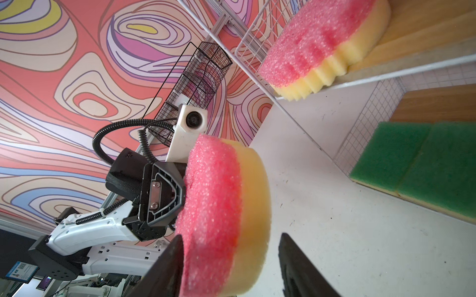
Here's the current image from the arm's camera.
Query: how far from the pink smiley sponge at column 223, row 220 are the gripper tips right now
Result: 0.019 metres
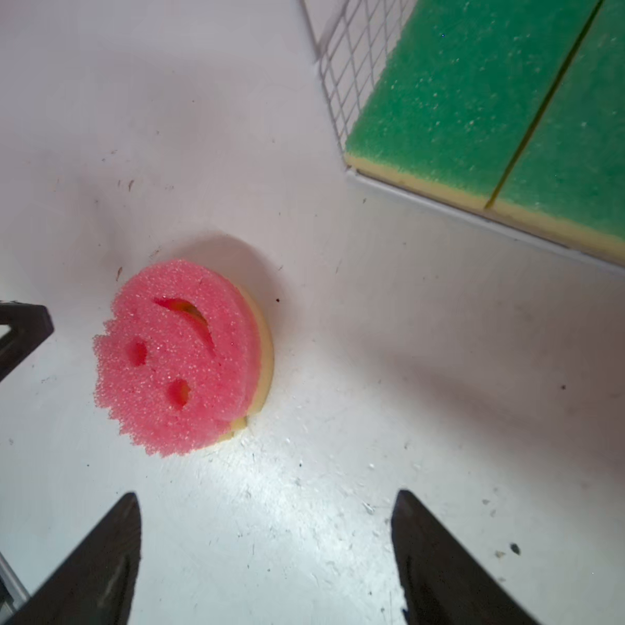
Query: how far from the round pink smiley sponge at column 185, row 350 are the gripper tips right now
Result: 0.109 metres
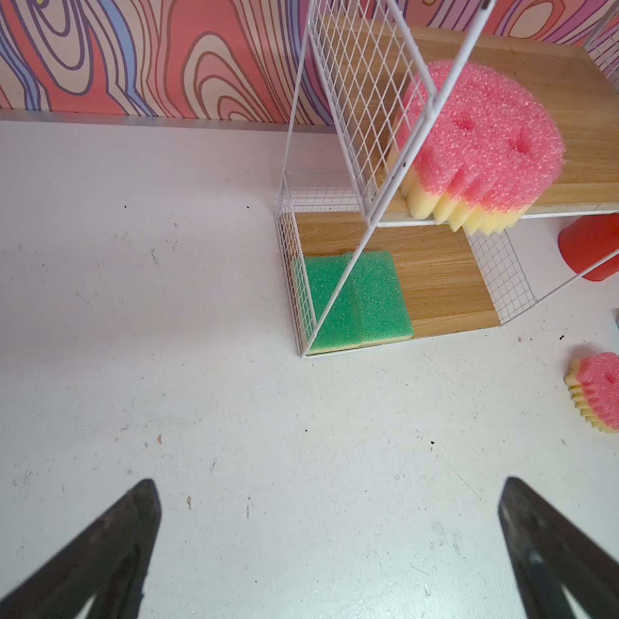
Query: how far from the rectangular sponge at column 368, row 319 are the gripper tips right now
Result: 0.329 metres
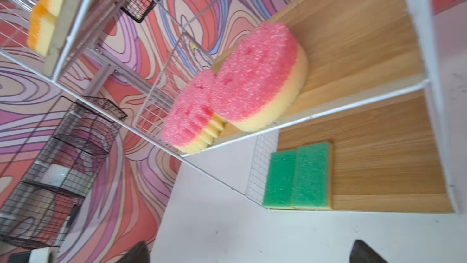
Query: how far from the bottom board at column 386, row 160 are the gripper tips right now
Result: 0.337 metres
